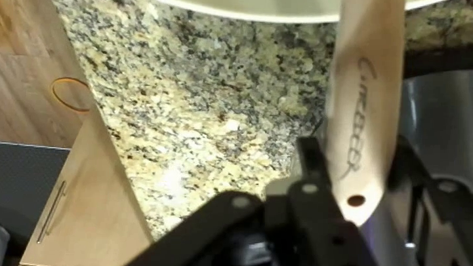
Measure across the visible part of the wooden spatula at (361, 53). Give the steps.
True size ≈ 2.1 cm
Endpoints: (334, 51), (403, 57)
Size in the image = sqrt((403 - 334)^2 + (57 - 51)^2) = 69 px
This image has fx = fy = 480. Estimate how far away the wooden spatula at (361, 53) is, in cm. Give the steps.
Distance from the camera = focal length * true size / size in the image = 480 * 2.1 / 69 = 14.6 cm
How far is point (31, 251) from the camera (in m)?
1.378
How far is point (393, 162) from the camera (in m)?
0.154
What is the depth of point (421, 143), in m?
0.289
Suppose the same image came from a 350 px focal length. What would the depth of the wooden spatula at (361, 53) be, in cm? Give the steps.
Distance from the camera = focal length * true size / size in the image = 350 * 2.1 / 69 = 10.7 cm
